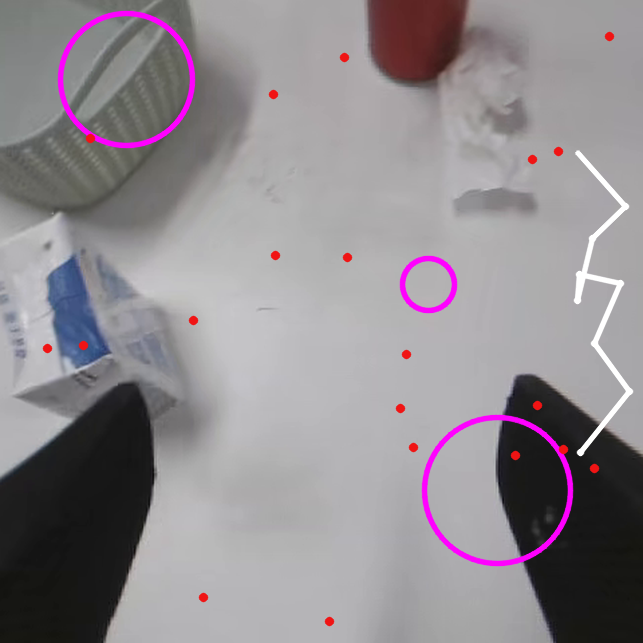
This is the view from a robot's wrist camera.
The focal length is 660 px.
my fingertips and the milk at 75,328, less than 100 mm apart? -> no
